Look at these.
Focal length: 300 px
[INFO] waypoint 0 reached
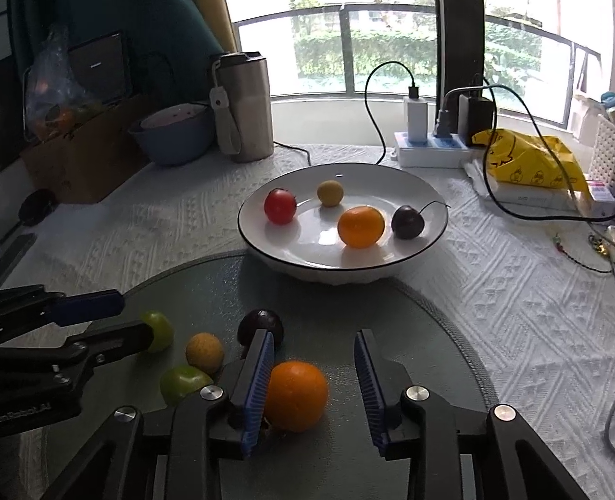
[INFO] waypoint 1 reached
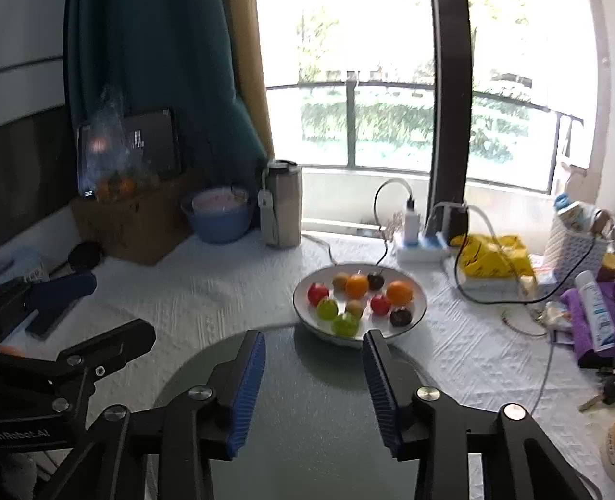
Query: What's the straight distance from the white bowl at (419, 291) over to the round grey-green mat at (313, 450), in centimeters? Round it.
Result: roughly 25 cm
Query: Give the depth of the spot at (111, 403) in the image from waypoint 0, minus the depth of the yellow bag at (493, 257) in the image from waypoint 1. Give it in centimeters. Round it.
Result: -24 cm
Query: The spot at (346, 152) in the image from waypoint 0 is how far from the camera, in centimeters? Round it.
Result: roughly 41 cm
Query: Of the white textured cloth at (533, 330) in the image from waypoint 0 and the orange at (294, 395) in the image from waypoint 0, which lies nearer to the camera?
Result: the orange
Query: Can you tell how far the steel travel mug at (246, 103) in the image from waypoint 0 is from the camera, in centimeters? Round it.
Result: roughly 36 cm
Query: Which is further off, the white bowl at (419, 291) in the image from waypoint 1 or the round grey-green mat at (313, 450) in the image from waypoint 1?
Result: the white bowl
